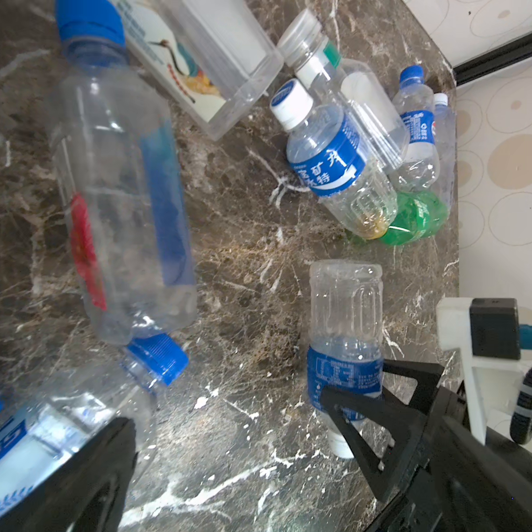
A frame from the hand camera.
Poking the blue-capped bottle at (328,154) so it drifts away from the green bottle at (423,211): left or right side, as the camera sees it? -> right
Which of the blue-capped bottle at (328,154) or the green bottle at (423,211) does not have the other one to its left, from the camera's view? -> the blue-capped bottle
